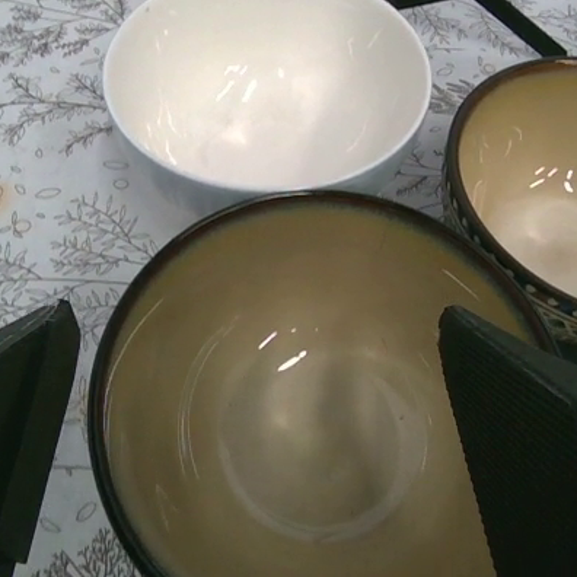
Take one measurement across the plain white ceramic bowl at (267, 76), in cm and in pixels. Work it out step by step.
Real size: about 11.6 cm
Edges: (105, 98), (428, 62)
Size in pixels = sqrt((428 - 105)^2 + (98 - 62)^2) = 325 px
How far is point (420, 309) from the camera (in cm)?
19.6
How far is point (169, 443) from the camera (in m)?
0.174
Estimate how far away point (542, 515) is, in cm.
9.3
